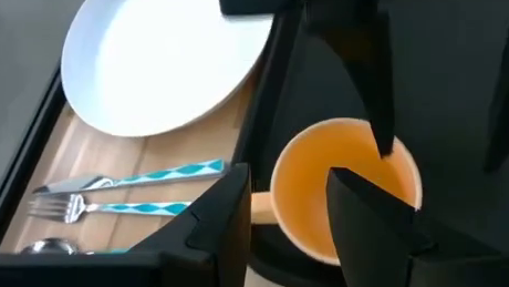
Prompt: To make space for a caption beside the fork seen at 60,207, away from the cup seen at 335,144, should the image be padded on the right or left edge?
Response: left

Prompt: If the gripper were lined up over the cup seen at 335,144 but meant to reach the fork seen at 60,207, which way should it shift in the image, left or right?
Response: left

Prompt: With only the camera's flash lighting them and equally reflective surfaces, which should I tell someone will look brighter, the fork seen at 60,207 or the cup seen at 335,144?
Response: the cup

Prompt: A scan reads the image's pixels row by row starting from the top. Which does it reach first, the fork seen at 60,207 or the cup seen at 335,144?
Response: the cup

